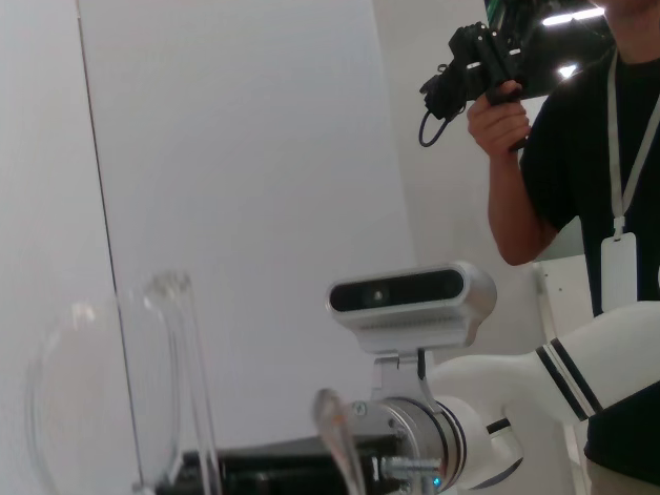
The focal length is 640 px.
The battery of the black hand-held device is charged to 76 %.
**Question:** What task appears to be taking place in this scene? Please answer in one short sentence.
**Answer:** A person appears to be operating a robot arm by means of a hand-held device.

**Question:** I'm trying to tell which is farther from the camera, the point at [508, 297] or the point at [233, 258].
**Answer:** point at [508, 297]

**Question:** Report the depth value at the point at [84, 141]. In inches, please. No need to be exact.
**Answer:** 30

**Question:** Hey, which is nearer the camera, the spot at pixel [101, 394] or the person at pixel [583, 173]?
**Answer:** spot at pixel [101, 394]

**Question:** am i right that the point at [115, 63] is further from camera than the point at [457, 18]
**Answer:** Nope

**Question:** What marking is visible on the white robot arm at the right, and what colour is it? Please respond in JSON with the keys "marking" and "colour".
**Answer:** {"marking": "stripes", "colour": "black"}

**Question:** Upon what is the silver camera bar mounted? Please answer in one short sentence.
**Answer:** The silver camera bar is mounted on a bracket at the end of the white robot arm.

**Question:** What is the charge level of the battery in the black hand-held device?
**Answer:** 76 %

